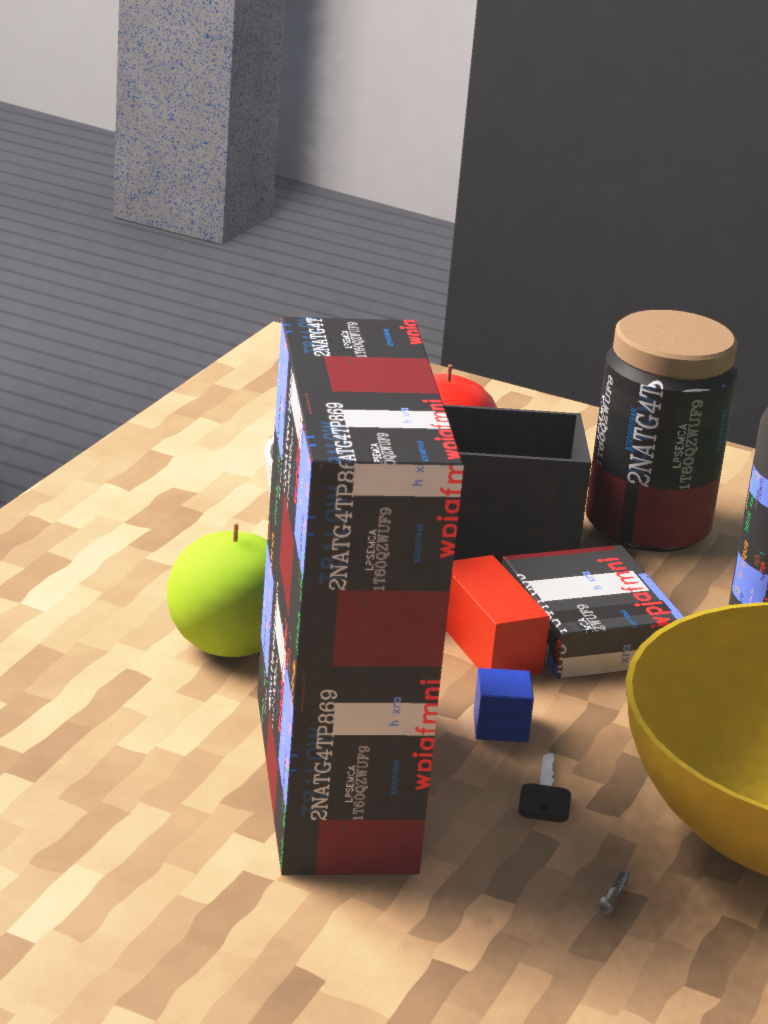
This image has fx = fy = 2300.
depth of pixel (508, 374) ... 3.414 metres.
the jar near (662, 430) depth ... 1.308 metres.
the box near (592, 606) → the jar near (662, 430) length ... 0.134 metres.
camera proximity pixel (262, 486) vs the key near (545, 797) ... The key near (545, 797).
